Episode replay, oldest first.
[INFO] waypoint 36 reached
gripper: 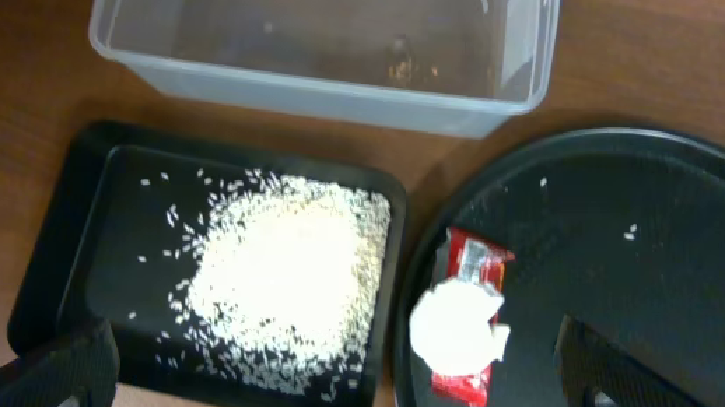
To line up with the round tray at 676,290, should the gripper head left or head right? right
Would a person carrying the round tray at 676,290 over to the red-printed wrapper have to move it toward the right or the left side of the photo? left
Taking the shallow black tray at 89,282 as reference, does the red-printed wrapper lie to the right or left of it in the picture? right
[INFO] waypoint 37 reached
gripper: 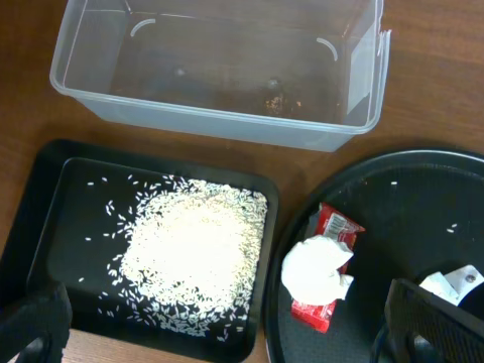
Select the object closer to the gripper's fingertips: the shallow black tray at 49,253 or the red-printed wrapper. red-printed wrapper
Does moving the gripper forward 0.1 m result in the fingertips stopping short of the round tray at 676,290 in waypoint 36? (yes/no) Yes
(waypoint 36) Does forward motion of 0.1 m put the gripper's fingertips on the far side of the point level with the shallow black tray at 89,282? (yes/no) No
